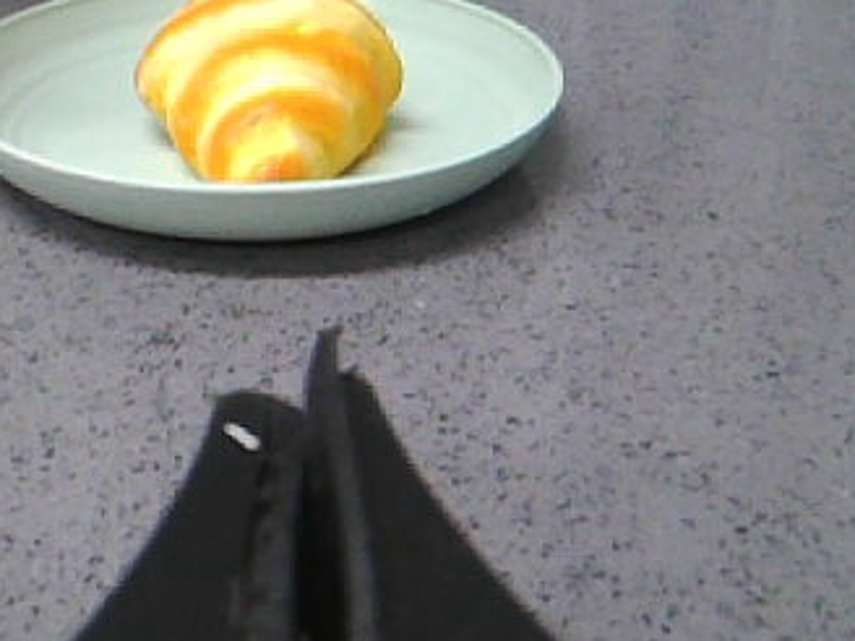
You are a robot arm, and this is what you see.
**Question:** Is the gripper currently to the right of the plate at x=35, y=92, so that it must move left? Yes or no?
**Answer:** yes

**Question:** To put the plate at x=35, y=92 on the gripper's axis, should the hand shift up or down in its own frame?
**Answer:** down

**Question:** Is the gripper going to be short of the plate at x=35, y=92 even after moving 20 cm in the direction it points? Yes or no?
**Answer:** yes

